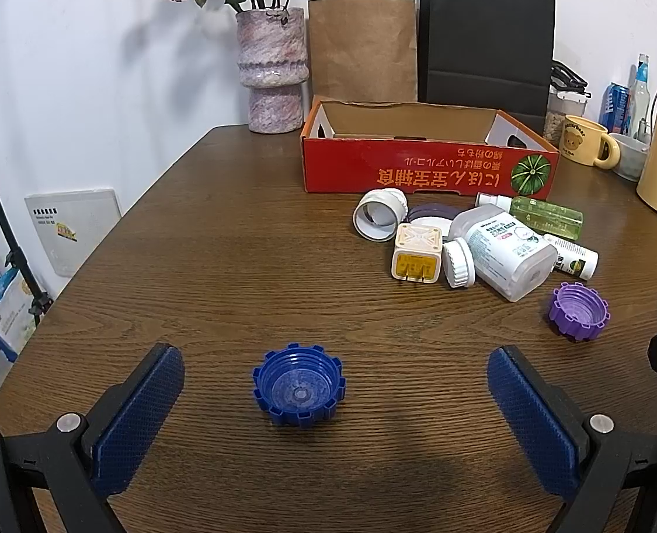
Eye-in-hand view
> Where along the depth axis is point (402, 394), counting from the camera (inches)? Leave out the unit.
8.3
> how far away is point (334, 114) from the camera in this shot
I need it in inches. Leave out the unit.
22.6
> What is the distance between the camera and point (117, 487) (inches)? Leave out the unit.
2.4
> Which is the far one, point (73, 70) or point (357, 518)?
point (73, 70)
